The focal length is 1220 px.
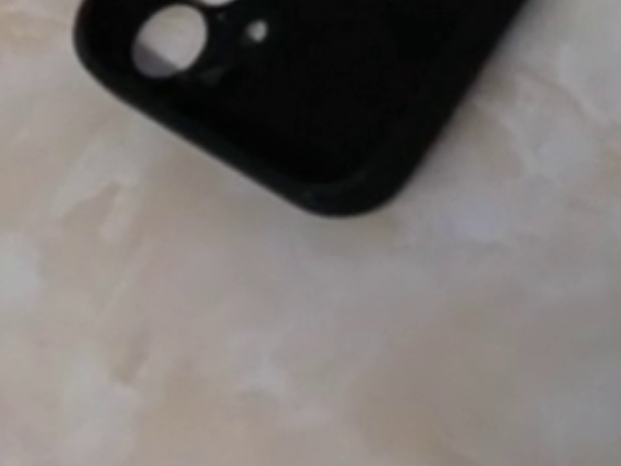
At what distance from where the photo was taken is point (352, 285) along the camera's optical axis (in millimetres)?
210

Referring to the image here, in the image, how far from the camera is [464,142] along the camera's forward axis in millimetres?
214

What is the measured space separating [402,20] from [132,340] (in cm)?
7.6

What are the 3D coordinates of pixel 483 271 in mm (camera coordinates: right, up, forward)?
(29, -6, 204)

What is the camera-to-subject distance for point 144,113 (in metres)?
0.232

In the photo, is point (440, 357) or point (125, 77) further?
point (125, 77)

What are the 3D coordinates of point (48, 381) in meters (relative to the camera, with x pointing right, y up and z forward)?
(-0.048, -0.028, 0.221)

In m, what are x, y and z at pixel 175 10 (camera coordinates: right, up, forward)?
(-0.027, 0.045, 0.241)

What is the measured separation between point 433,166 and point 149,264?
0.180ft

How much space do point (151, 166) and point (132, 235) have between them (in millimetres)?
14

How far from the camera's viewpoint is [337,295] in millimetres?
210

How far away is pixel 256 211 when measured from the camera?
22.1 cm

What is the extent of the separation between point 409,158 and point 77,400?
7.4 centimetres

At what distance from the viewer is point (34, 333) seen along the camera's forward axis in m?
0.225

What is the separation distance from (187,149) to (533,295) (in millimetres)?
72

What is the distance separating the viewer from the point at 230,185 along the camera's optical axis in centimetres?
22.4

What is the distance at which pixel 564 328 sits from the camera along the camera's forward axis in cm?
19.7

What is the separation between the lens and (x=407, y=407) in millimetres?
200

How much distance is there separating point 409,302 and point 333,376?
0.059 ft
